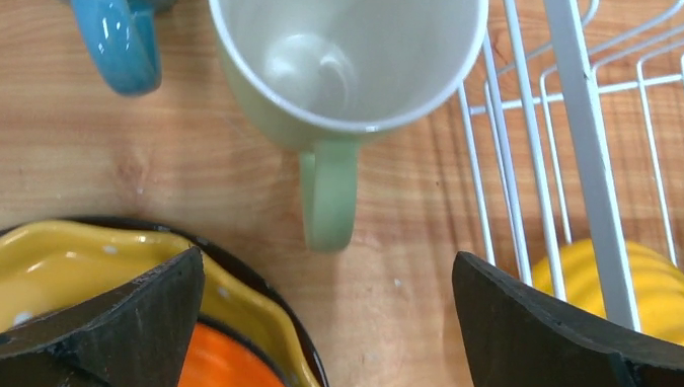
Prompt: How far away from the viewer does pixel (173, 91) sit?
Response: About 20.9 cm

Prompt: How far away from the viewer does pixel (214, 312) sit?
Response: About 17.7 cm

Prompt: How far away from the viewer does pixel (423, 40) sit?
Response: About 15.5 cm

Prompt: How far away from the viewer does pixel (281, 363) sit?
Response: About 17.7 cm

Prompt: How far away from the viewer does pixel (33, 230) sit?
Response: About 15.9 cm

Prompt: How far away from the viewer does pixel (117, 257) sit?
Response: About 17.2 cm

